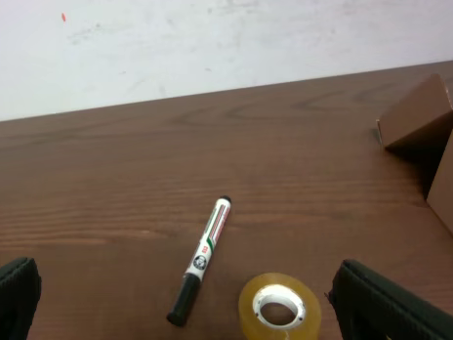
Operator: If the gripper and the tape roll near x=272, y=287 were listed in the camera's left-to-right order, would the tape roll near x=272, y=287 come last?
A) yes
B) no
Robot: A
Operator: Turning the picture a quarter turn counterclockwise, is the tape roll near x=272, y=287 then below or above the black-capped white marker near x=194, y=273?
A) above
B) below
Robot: A
